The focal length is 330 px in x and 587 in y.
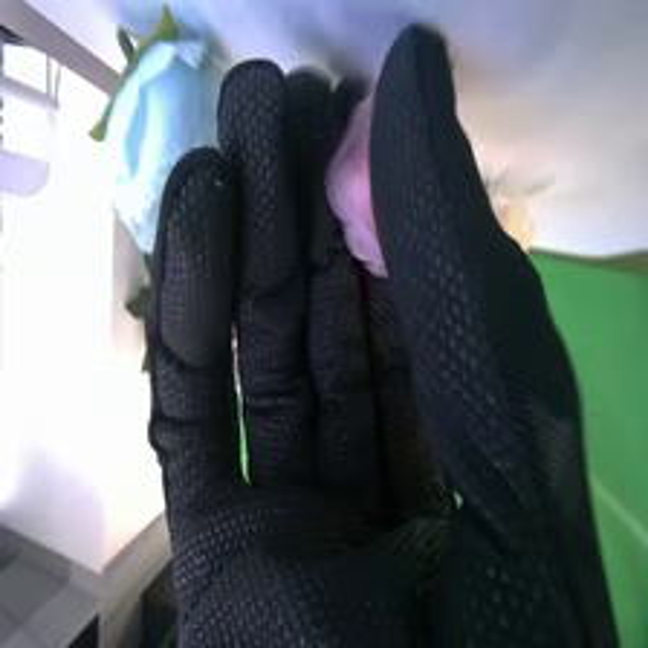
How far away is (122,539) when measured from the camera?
2750 millimetres

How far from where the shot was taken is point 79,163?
96.32 inches

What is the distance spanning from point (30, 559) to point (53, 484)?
0.49 m

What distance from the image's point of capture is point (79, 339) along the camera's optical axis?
252.4cm

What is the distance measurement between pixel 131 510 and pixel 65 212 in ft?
4.79

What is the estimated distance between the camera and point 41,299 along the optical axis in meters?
2.57

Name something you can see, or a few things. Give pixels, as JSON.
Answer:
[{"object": "rounded pink flower", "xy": [351, 195]}]

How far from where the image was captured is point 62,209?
2.49 m

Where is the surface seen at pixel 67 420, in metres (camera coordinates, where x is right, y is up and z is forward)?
(-2.065, -0.445, 2.579)

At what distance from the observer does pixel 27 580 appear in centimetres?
264.6

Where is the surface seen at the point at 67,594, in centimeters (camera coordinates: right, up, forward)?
(-209.2, -124.0, 261.5)

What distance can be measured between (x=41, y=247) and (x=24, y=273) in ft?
0.70

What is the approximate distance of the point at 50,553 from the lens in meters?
2.67

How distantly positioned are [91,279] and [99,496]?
964 mm

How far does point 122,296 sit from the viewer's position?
2533mm
